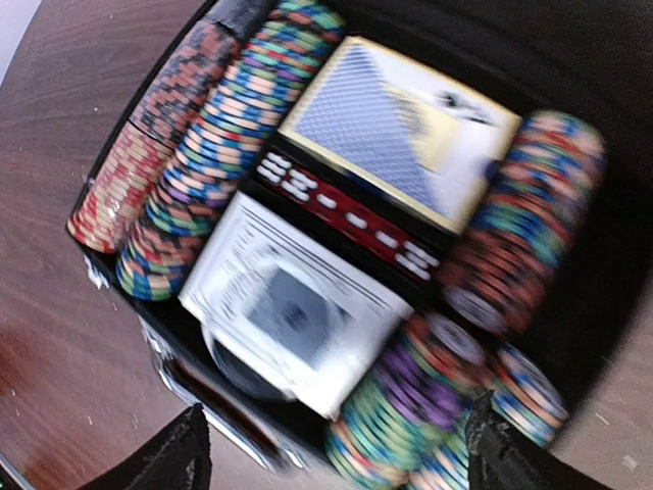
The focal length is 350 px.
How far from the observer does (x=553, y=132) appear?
121mm

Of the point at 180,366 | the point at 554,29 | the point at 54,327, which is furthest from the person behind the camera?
the point at 54,327

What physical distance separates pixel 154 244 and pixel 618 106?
231 mm

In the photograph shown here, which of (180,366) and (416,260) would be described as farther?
(180,366)

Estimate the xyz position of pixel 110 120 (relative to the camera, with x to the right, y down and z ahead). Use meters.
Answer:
(-0.170, -0.094, 0.217)

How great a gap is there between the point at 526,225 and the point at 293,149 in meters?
0.111

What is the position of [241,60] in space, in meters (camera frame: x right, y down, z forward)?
(-0.044, -0.090, 0.150)

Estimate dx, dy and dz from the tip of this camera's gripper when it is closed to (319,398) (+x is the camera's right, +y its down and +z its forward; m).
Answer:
(-0.007, 0.014, 0.051)

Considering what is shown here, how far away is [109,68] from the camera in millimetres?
225

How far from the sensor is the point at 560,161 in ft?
0.386

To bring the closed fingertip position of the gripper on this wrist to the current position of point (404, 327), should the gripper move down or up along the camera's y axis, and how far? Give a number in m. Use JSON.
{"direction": "up", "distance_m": 0.019}

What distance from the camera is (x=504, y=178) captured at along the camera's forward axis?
131 millimetres

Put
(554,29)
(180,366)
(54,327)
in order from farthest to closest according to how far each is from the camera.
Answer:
(54,327) → (180,366) → (554,29)

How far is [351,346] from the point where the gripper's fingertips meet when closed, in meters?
0.050

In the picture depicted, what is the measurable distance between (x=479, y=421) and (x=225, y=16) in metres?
0.213

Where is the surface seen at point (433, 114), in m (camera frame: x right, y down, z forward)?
(0.045, -0.057, 0.143)

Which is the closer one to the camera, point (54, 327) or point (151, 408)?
point (151, 408)

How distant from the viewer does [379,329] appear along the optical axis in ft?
0.462

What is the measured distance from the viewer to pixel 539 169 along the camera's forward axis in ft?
0.398

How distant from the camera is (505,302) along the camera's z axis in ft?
0.390

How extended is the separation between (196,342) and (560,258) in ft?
0.550

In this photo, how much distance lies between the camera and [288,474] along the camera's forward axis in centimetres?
17.0

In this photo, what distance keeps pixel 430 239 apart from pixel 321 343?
0.212ft

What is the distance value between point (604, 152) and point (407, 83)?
0.098 metres

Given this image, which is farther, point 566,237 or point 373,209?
point 373,209

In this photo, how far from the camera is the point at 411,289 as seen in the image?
0.147m

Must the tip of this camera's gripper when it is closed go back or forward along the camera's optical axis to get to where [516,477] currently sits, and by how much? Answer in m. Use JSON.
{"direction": "back", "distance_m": 0.033}
